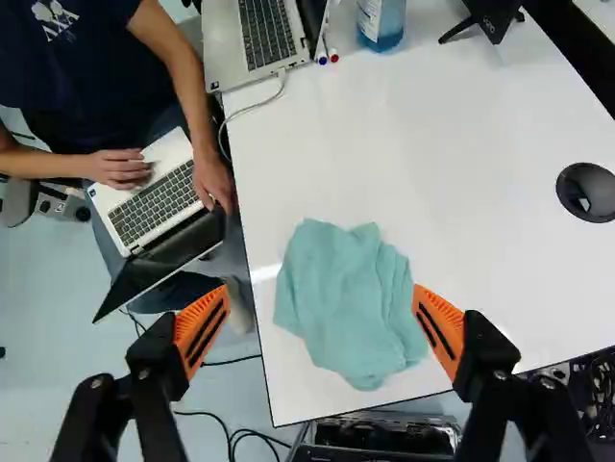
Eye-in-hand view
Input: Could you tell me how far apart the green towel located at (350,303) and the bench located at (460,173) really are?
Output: 25.5 cm
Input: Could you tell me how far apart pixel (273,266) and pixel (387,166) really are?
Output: 23.8 cm
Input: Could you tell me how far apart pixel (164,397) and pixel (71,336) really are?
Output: 191.1 cm
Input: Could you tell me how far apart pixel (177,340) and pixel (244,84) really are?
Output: 49.8 cm
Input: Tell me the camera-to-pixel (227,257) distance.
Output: 121.8 cm
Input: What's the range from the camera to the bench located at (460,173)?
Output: 33.9 cm
